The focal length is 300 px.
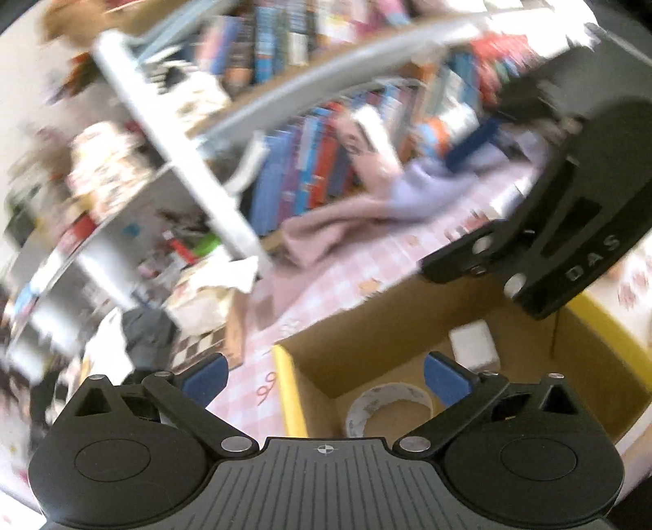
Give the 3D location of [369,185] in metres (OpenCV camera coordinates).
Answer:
(0.082, -0.187, 0.570)

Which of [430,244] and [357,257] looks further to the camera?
[357,257]

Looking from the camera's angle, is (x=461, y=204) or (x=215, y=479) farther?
(x=461, y=204)

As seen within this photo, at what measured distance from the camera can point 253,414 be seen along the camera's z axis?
1.218 feet

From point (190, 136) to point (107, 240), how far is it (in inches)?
18.48

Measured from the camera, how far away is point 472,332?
279 mm

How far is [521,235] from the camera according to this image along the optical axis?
0.092m

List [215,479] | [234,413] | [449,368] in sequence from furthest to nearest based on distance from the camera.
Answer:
[234,413], [449,368], [215,479]

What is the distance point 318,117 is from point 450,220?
32.3 cm

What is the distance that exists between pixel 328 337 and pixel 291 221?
12.51 inches

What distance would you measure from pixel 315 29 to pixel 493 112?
513 mm

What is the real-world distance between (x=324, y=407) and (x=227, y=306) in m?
0.253

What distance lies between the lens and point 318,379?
11.99 inches

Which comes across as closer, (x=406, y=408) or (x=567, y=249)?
(x=567, y=249)

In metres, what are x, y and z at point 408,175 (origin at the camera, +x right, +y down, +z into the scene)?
(0.138, -0.182, 0.487)

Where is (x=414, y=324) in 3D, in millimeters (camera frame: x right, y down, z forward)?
(86, 43, 291)

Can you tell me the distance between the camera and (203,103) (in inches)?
16.96

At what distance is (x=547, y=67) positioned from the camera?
96mm

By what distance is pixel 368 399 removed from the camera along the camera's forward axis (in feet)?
0.924

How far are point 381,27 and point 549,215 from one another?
0.599 meters

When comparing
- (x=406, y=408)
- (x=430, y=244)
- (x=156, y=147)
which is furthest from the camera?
(x=156, y=147)

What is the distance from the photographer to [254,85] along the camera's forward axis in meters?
0.482

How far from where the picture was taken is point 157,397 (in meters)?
0.075
